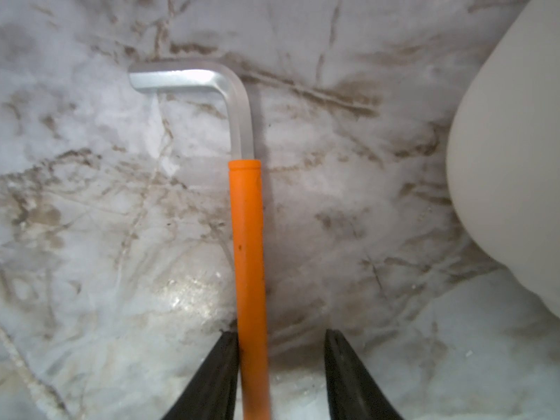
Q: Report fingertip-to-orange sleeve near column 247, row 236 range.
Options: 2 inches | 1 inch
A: 2 inches
